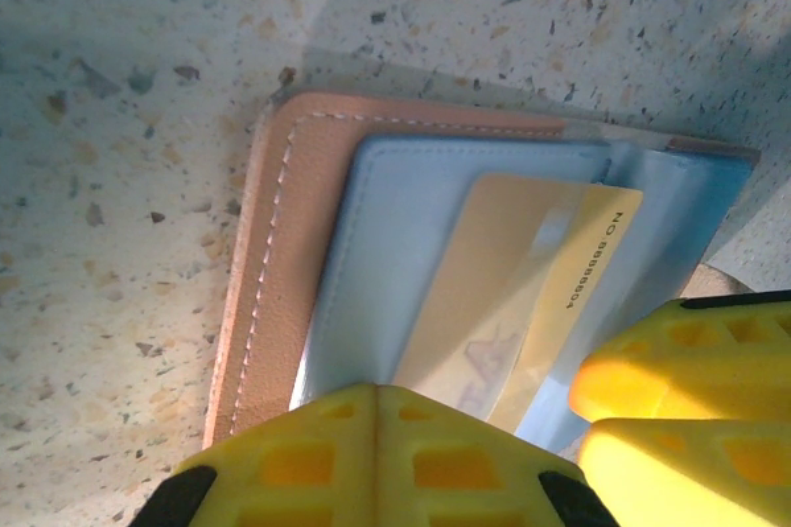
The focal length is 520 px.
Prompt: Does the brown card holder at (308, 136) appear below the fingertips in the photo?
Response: No.

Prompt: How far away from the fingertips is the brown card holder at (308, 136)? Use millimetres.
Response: About 53 millimetres.

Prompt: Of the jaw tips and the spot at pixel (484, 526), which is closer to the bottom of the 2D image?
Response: The spot at pixel (484, 526).

